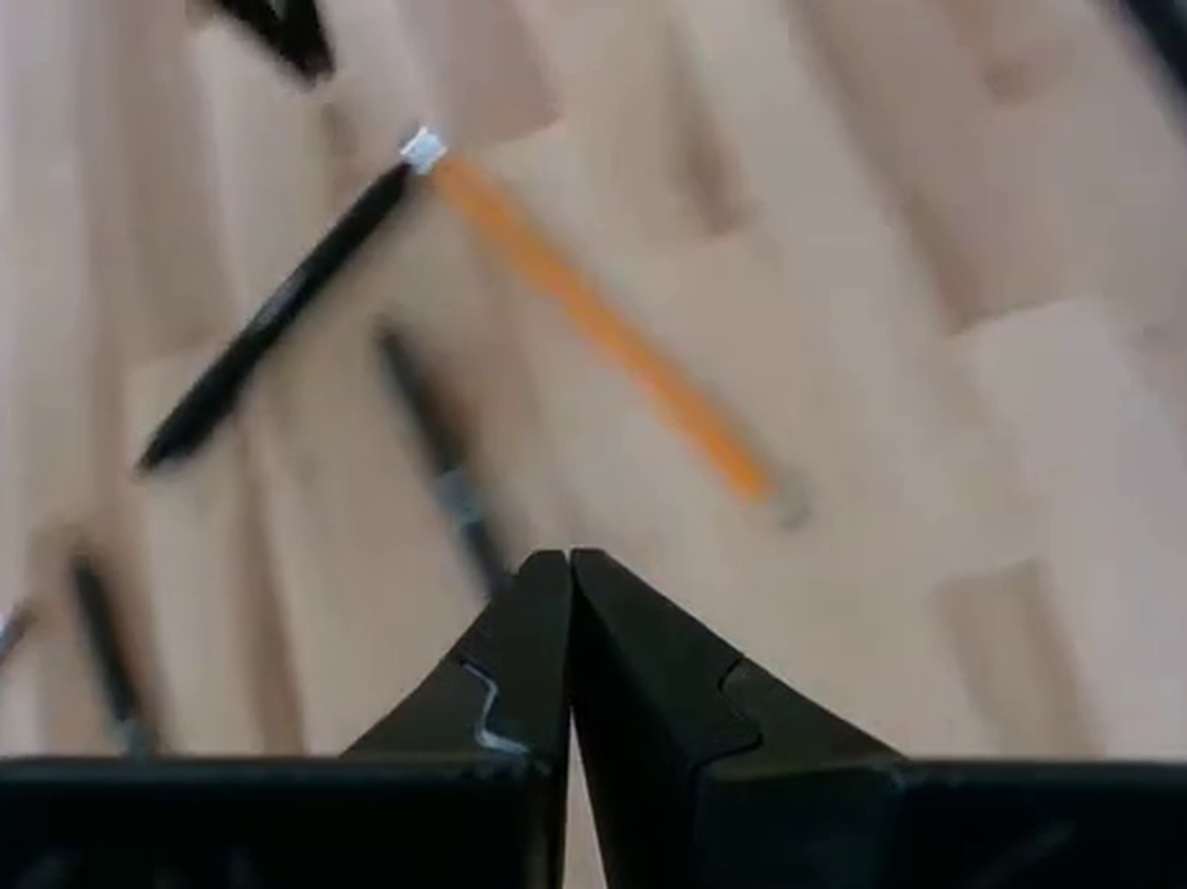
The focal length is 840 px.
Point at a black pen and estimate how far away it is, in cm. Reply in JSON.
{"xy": [206, 404], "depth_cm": 27.9}
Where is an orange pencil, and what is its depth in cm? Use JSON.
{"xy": [481, 201], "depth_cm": 29.1}
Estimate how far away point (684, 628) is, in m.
0.081
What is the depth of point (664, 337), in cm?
26.5
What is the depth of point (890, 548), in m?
0.235
